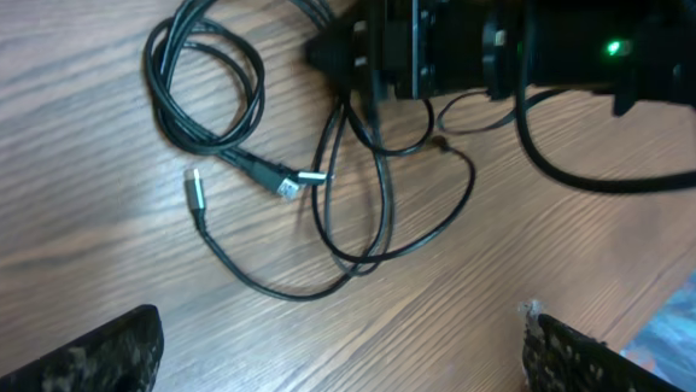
* **the point at (x=392, y=47) camera range:** 240 mm
* **more remote of the point at (x=202, y=291) and the point at (x=481, y=276):** the point at (x=481, y=276)
* **lens-to-point at (x=45, y=83) distance:** 236 mm
